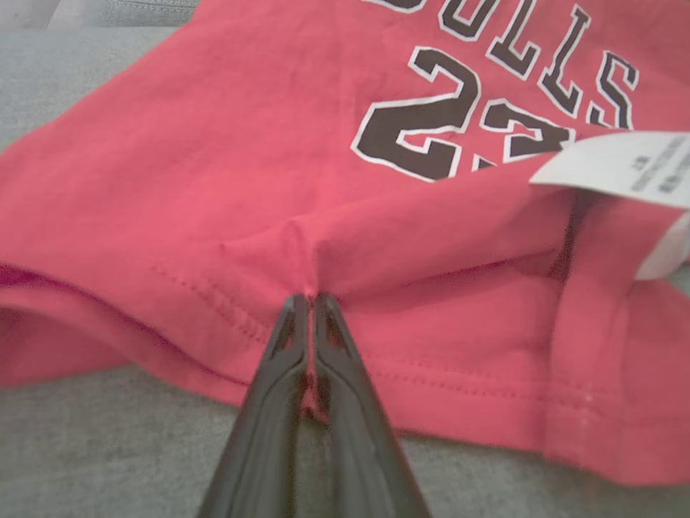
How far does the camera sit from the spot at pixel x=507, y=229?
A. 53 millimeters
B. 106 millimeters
B
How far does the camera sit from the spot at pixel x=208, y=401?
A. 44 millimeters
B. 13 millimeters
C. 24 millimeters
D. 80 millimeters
D
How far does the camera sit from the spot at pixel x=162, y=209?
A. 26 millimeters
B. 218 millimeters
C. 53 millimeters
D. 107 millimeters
D
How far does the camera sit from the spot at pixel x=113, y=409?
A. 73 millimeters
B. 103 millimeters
A
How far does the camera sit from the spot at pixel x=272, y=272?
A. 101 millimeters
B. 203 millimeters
A
